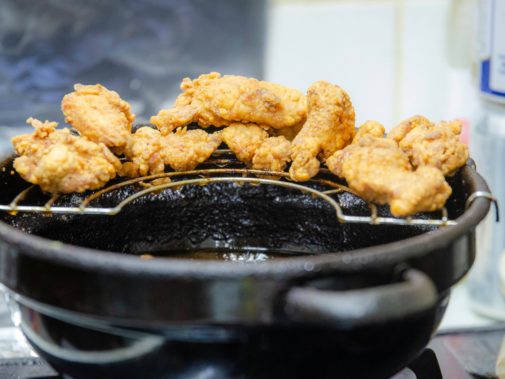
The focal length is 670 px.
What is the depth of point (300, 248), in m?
0.440
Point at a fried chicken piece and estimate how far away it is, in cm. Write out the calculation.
Pixel: (232, 103)
Endpoints: (150, 118), (306, 102)
Size in pixels = sqrt((306 - 150)^2 + (118 - 102)^2) = 157 px
Physical size ≈ 9.2 cm
Distance from the camera = focal length * physical size / size in pixels = 670 * 9.2 / 157 = 39.3 cm
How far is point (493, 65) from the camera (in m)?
0.547
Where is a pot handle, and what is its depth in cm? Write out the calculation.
Pixel: (363, 303)
Endpoints: (285, 311), (437, 293)
Size in pixels = sqrt((437 - 285)^2 + (311 - 293)^2) = 153 px
Physical size ≈ 5.9 cm
Distance from the camera = focal length * physical size / size in pixels = 670 * 5.9 / 153 = 25.8 cm
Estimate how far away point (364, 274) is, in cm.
27.2
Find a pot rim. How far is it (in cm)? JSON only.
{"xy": [222, 267], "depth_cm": 26.8}
